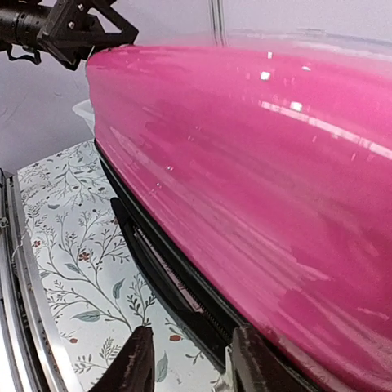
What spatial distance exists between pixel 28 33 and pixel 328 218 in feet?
1.12

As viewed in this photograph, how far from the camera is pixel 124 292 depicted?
0.939ft

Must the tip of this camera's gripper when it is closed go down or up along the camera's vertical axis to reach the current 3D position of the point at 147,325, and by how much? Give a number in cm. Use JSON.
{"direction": "down", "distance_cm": 7.6}

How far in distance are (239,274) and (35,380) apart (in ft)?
0.82

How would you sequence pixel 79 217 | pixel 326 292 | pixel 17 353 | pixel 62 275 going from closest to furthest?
pixel 326 292
pixel 17 353
pixel 62 275
pixel 79 217

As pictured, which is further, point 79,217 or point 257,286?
point 79,217

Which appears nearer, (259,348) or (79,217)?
(259,348)

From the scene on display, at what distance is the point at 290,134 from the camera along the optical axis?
2.60 inches

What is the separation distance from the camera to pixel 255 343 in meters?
0.08

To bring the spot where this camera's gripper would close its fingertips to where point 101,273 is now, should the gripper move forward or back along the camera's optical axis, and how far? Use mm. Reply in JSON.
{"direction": "forward", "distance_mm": 216}

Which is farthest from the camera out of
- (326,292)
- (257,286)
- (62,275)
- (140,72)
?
(62,275)

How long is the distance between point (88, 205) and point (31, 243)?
0.11m

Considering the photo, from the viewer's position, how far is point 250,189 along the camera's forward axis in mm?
85

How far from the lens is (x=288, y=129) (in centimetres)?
6.6

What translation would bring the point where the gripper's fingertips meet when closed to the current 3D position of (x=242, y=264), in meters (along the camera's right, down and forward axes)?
(0.018, -0.027, 0.005)

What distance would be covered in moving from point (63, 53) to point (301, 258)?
0.940 ft

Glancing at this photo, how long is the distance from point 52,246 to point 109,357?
19.5cm

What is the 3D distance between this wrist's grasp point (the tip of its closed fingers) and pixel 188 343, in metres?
0.16

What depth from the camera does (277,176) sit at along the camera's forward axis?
7.4cm

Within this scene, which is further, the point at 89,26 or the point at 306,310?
the point at 89,26

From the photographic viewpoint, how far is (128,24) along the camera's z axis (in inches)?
8.85

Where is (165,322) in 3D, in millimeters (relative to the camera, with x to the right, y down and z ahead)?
(-30, 124, 254)

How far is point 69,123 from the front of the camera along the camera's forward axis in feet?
2.18

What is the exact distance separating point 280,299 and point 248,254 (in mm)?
20

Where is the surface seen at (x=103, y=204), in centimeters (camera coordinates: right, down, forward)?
(-14.8, 1.4, 42.7)

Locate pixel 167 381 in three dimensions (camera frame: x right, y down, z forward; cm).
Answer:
(-2.4, 16.0, 20.3)

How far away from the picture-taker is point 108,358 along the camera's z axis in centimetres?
22.2
